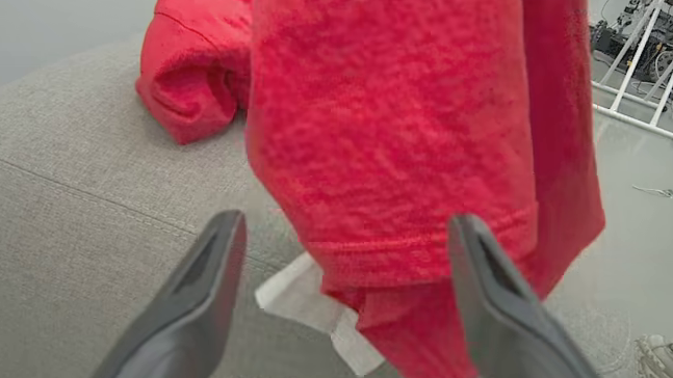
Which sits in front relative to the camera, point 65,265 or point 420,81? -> Point 420,81.
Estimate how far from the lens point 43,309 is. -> 33.0 cm.
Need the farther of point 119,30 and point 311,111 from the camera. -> Point 119,30.
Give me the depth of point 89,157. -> 33.9 cm.
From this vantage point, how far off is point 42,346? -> 34.4 cm.
